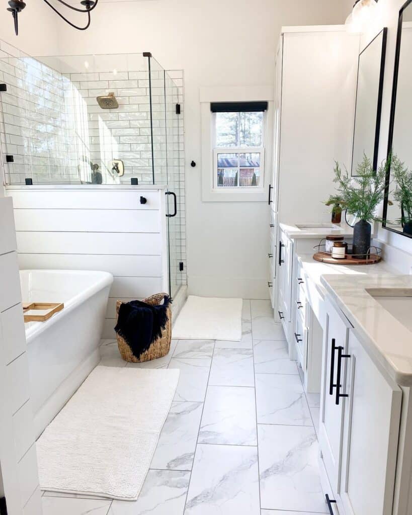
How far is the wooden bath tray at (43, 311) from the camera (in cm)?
231.0
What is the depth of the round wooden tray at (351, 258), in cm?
223.6
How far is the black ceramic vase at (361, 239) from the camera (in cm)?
230.1
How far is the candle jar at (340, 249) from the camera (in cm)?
224.4
